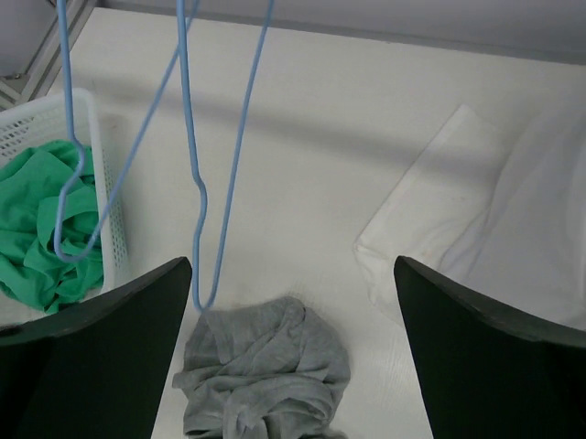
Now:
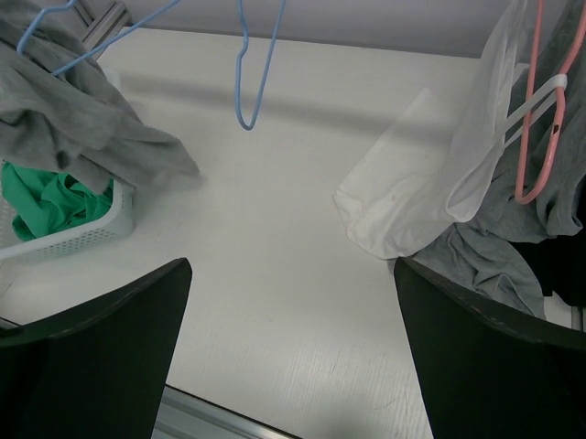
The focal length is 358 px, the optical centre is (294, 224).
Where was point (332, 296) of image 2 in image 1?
[354, 373]
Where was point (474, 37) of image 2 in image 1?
[529, 32]
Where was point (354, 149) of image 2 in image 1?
[378, 187]
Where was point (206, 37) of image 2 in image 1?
[196, 24]
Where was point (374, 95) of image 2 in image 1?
[402, 112]
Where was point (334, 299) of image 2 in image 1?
[357, 377]
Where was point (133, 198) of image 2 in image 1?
[127, 243]
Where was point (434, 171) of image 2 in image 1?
[472, 219]
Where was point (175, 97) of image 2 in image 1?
[164, 109]
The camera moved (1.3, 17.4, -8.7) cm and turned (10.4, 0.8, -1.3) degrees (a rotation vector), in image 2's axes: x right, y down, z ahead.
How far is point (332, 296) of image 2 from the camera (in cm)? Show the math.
Match in image 1: (354, 373)
Lens distortion: small
With the camera's turn undone = (354, 373) rotated by (-10.4, -0.8, 1.3) degrees = (350, 457)
Parallax in y = 457 - 296 = 161 px
Pixels from centre = 457 - 224 = 233 px
Depth = (focal length * move down - pixels from centre * move ahead) / parallax = (358 * 17.4 - 233 * (-8.7)) / 161 = (6229.2 - (-2027.1)) / 161 = 8256.3 / 161 = 51.3 cm
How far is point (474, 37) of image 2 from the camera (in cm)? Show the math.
Match in image 1: (529, 32)
Lens distortion: small
With the camera's turn undone = (529, 32) rotated by (-10.4, -0.8, 1.3) degrees = (508, 115)
Parallax in y = 115 - 37 = 78 px
Pixels from centre = 115 - 224 = -109 px
Depth = (focal length * move down - pixels from centre * move ahead) / parallax = (358 * 17.4 - (-109) * (-8.7)) / 78 = (6229.2 - 948.3) / 78 = 5280.9 / 78 = 67.7 cm
